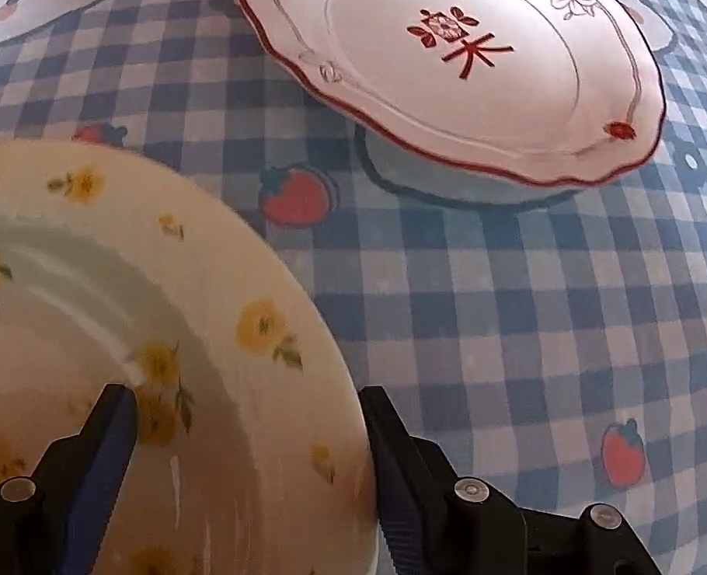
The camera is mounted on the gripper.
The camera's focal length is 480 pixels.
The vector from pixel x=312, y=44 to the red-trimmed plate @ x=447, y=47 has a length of 6.4 cm.
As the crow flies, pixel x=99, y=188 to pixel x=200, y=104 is 6.9 cm.
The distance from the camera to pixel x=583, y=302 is 15.4 cm.
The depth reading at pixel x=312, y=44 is 14.5 cm.
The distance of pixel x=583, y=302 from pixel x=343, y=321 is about 8.5 cm.
